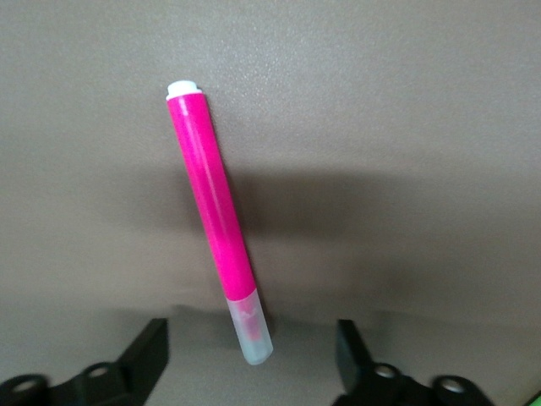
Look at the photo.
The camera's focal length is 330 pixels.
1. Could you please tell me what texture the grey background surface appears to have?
Fine and grainy
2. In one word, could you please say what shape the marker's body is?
Cylindrical
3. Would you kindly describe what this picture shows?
A bright pink marker with a white end and a translucent whitish end lies on a grey surface, with two black gripper fingers visible along the bottom edge.
4. Is point (x=17, y=389) out past 4.8 centimetres from the camera?
yep
